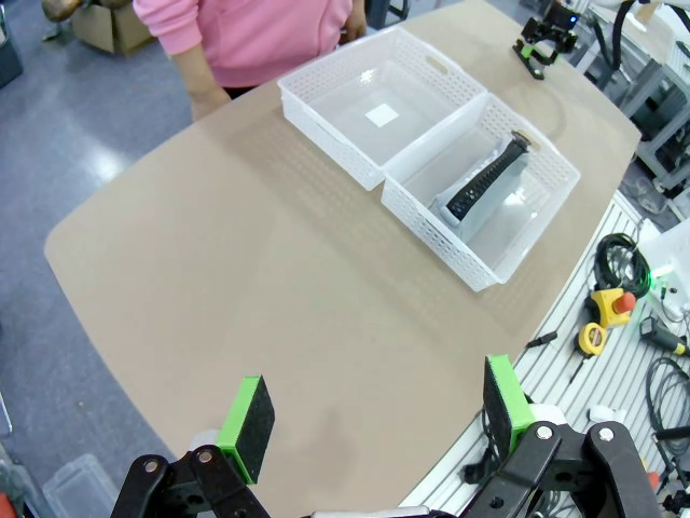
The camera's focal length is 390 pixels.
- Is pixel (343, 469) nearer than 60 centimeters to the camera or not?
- yes
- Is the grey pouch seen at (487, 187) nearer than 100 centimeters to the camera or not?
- yes
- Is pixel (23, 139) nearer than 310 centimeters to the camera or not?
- yes
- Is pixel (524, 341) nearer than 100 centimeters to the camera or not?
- yes
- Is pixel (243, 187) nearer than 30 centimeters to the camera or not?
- no
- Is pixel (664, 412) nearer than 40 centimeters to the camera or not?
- no
